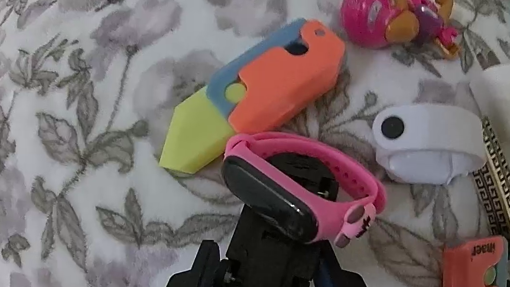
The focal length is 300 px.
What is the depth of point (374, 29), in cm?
13.1
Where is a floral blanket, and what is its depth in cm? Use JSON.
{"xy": [30, 203], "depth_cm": 15.0}
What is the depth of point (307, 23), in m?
0.137
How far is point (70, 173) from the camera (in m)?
0.152
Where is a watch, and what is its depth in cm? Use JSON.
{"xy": [294, 210], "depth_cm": 9.9}
